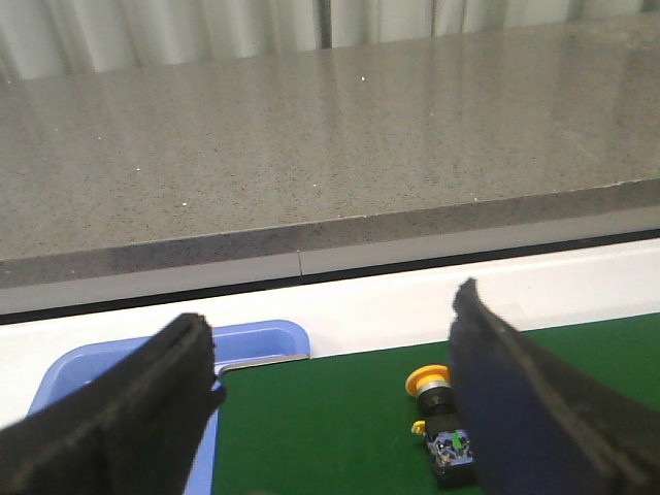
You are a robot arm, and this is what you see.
Operator: In the left-right direction, how far is the blue tray at (245, 342) from the fingers? Answer in centimetres. A rough figure will do.
Robot: left: 8 cm
Operator: Find the depth of the blue tray at (245, 342). Answer in centimetres. A rough figure will do.
Robot: about 52 cm
